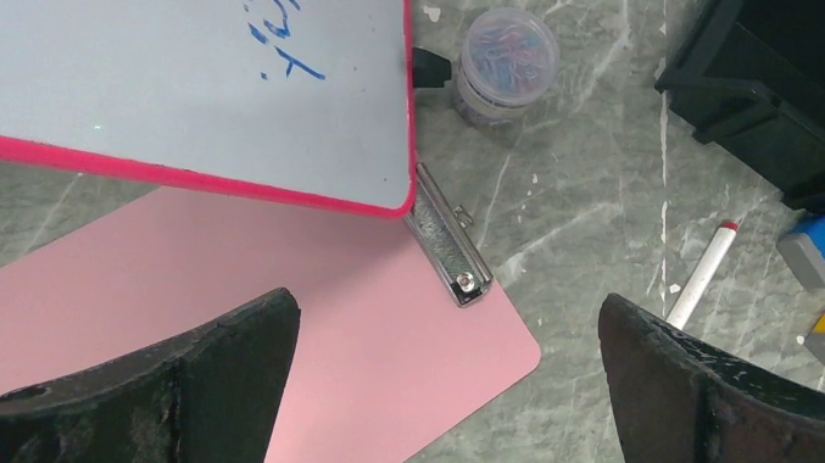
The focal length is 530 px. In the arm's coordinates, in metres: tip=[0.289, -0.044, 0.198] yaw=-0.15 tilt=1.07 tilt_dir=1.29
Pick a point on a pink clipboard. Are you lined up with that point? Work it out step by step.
Pink clipboard: at (406, 360)
Where the gripper would land, going straight down: (388, 312)
Offset right in the picture ≈ 0.013 m
Offset up in the picture ≈ -0.029 m
Picture right, in the arm's axes = (cos(yaw), sin(yaw)) = (cos(-0.15), sin(-0.15)) = (0.989, -0.149)
Picture up, in the arm's axes = (-sin(yaw), cos(yaw)) = (0.149, 0.989)
Move = offset right × picture right + offset up × picture up = 0.013 × (0.989, -0.149) + (-0.029) × (0.149, 0.989) = (0.009, -0.031) m
Target = tip + move = (0.289, -0.044) + (0.009, -0.031) = (0.298, -0.075) m
Length of the move = √(0.009² + (-0.031)²) = 0.032 m
Lined up (within 0.02 m)? 0.032 ≥ 0.02, so no
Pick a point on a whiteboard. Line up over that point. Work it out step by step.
Whiteboard: at (187, 62)
Where the gripper would land, going straight down: (388, 312)
Offset right in the picture ≈ -0.087 m
Offset up in the picture ≈ 0.083 m
Picture right, in the arm's axes = (cos(yaw), sin(yaw)) = (cos(-0.15), sin(-0.15)) = (0.989, -0.149)
Picture up, in the arm's axes = (-sin(yaw), cos(yaw)) = (0.149, 0.989)
Move = offset right × picture right + offset up × picture up = -0.087 × (0.989, -0.149) + 0.083 × (0.149, 0.989) = (-0.074, 0.095) m
Target = tip + move = (0.289, -0.044) + (-0.074, 0.095) = (0.215, 0.051) m
Length of the move = √((-0.074)² + 0.095²) = 0.120 m
Already lined up (within 0.02 m)? 0.120 ≥ 0.02, so no
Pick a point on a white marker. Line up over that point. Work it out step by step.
White marker: at (725, 233)
Where the gripper would land, going straight down: (388, 312)
Offset right in the picture ≈ 0.241 m
Offset up in the picture ≈ 0.062 m
Picture right, in the arm's axes = (cos(yaw), sin(yaw)) = (cos(-0.15), sin(-0.15)) = (0.989, -0.149)
Picture up, in the arm's axes = (-sin(yaw), cos(yaw)) = (0.149, 0.989)
Move = offset right × picture right + offset up × picture up = 0.241 × (0.989, -0.149) + 0.062 × (0.149, 0.989) = (0.248, 0.025) m
Target = tip + move = (0.289, -0.044) + (0.248, 0.025) = (0.537, -0.019) m
Length of the move = √(0.248² + 0.025²) = 0.249 m
Already lined up (within 0.02 m)? 0.249 ≥ 0.02, so no
